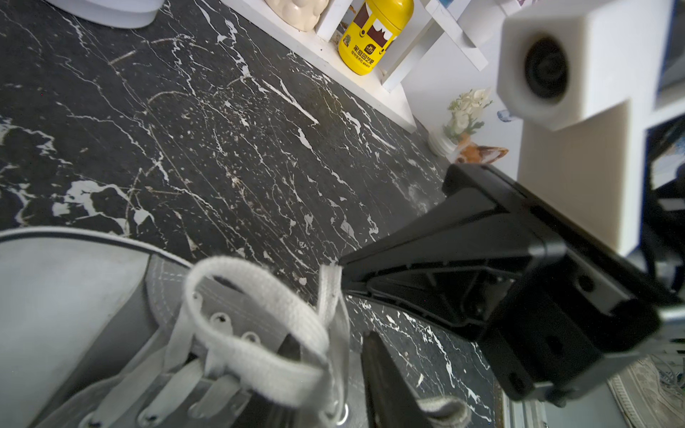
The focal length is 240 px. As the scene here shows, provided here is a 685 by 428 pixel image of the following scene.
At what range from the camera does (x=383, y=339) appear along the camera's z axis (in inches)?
8.55

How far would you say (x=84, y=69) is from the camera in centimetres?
16.4

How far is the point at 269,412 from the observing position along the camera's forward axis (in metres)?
0.061

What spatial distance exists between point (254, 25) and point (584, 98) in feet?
1.198

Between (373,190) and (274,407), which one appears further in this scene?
(373,190)

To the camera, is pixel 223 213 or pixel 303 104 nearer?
pixel 223 213

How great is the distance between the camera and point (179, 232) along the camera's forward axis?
0.155 metres

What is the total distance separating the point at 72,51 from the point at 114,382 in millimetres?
203

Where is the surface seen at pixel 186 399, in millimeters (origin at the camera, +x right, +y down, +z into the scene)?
(-61, 73, 98)

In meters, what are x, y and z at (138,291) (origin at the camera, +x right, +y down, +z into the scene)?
(-0.102, 0.041, 0.124)

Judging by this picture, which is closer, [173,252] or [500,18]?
[173,252]

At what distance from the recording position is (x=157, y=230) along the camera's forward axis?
0.148 meters

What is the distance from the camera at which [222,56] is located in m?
0.255

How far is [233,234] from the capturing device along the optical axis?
176 millimetres

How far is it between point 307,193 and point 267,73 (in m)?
0.157

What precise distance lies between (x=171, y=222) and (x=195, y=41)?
7.53 inches

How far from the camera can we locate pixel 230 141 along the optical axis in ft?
0.696
